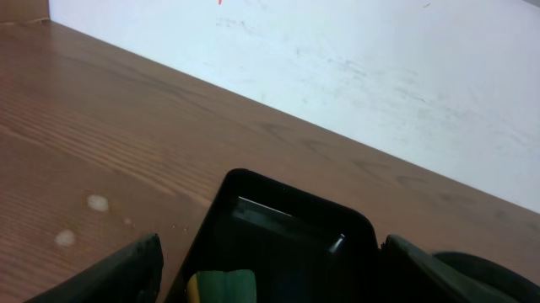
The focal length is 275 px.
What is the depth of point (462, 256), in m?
0.381
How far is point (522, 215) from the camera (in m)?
0.629
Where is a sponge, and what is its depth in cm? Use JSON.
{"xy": [221, 287], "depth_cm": 22.1}
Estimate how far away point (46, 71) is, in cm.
41.2
